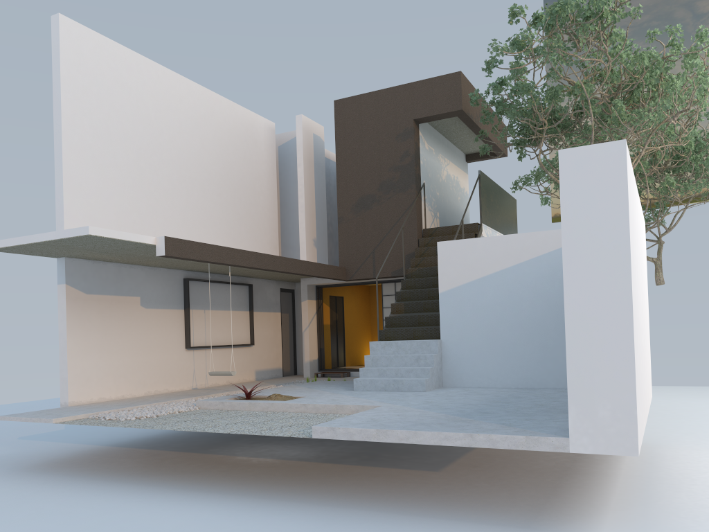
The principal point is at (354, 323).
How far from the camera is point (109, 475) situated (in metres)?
7.40

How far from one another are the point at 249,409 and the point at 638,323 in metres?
4.94

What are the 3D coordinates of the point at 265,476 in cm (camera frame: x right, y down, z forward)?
(-103, 177, 706)

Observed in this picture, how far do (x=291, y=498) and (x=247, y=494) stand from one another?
0.50m

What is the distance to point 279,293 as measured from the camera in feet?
45.6

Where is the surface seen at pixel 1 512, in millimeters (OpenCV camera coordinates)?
(-3406, 1825, 5902)

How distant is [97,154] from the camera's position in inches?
376

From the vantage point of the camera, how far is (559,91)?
365 inches

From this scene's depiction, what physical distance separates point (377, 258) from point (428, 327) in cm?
279

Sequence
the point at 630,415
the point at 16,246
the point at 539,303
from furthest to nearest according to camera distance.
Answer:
1. the point at 539,303
2. the point at 16,246
3. the point at 630,415

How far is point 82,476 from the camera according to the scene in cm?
738

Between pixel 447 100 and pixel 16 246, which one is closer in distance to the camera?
pixel 16 246

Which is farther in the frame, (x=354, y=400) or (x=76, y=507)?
(x=354, y=400)

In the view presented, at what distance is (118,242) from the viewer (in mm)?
7769

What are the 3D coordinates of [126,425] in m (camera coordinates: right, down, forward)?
(-2.64, 1.18, 7.07)

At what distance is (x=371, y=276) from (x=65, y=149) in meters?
5.90

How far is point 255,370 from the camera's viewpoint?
1297 cm

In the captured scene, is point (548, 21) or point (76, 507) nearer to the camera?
point (76, 507)

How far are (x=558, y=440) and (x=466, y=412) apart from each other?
5.54 feet

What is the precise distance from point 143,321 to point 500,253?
5.91 meters

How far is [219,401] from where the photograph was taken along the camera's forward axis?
27.5 ft

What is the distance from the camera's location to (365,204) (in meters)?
12.4

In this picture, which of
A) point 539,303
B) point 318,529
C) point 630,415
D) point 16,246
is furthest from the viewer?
point 539,303
